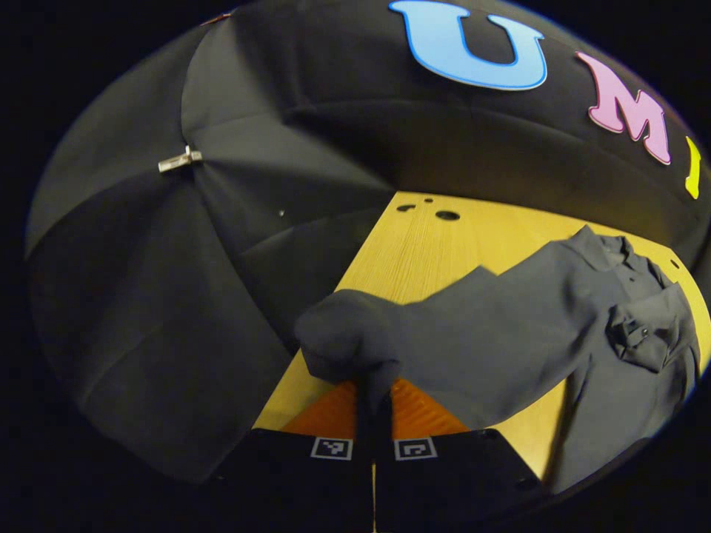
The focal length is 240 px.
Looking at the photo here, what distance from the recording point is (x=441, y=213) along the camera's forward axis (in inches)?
19.17

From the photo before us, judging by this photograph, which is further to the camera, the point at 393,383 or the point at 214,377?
the point at 214,377

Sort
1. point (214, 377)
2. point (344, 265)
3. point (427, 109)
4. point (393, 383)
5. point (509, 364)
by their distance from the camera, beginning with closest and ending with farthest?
point (393, 383) → point (509, 364) → point (427, 109) → point (214, 377) → point (344, 265)

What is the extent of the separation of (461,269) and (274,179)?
0.45 m

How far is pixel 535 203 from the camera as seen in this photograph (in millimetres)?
470

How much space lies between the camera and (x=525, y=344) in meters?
0.19

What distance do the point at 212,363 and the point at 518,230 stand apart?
29.33 inches

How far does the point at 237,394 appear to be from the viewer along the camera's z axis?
45.7 cm

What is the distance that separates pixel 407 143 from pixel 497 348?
492 millimetres

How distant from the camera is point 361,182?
0.57 metres

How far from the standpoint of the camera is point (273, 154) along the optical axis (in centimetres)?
46.6

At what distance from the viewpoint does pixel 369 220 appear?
629mm

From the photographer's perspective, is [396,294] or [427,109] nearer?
[396,294]

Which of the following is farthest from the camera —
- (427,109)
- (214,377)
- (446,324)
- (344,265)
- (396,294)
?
(344,265)

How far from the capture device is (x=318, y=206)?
1.887ft

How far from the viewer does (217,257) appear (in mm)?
452

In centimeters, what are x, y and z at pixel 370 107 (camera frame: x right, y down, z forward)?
(2.3, -38.3, 39.7)

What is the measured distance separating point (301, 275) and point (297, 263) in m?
0.04

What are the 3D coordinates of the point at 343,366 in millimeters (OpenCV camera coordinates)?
(-9, 76, 146)

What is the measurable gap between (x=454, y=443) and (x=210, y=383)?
0.56 metres

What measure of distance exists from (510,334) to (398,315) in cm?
12.8

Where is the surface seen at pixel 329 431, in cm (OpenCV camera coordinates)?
(-1.3, 7.6, 7.4)

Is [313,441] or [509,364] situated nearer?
[313,441]
